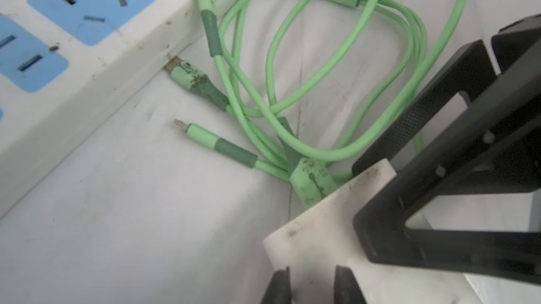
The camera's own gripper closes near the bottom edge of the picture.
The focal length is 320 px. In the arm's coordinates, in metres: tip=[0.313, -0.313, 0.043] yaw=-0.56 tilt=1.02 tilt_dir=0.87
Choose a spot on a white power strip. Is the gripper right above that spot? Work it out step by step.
White power strip: pixel (61, 146)
Going straight down, the gripper lands at: (314, 288)
Gap right in the image ≈ -0.091 m
Gap up in the image ≈ 0.046 m
Image right, in the arm's axes = (cos(yaw), sin(yaw)) = (cos(-0.56), sin(-0.56)) = (0.847, -0.531)
Image up, in the arm's axes = (-sin(yaw), cos(yaw)) = (0.531, 0.847)
Move = gap right · image right + gap up · image up = -0.091 · (0.847, -0.531) + 0.046 · (0.531, 0.847) = (-0.053, 0.087) m
Target = tip + move = (0.313, -0.313) + (-0.053, 0.087) = (0.260, -0.226) m
Length of the move = √((-0.053)² + 0.087²) = 0.102 m
Lined up (within 0.02 m)? 0.102 ≥ 0.02, so no
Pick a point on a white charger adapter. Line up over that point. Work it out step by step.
White charger adapter: pixel (397, 303)
Going straight down, the gripper lands at: (314, 288)
Gap right in the image ≈ 0.025 m
Gap up in the image ≈ -0.003 m
Image right, in the arm's axes = (cos(yaw), sin(yaw)) = (cos(-0.56), sin(-0.56)) = (0.847, -0.531)
Image up, in the arm's axes = (-sin(yaw), cos(yaw)) = (0.531, 0.847)
Move = gap right · image right + gap up · image up = 0.025 · (0.847, -0.531) + (-0.003) · (0.531, 0.847) = (0.020, -0.016) m
Target = tip + move = (0.313, -0.313) + (0.020, -0.016) = (0.333, -0.329) m
Length of the move = √(0.020² + (-0.016)²) = 0.026 m
Lined up to begin with (within 0.02 m)? 0.026 ≥ 0.02, so no
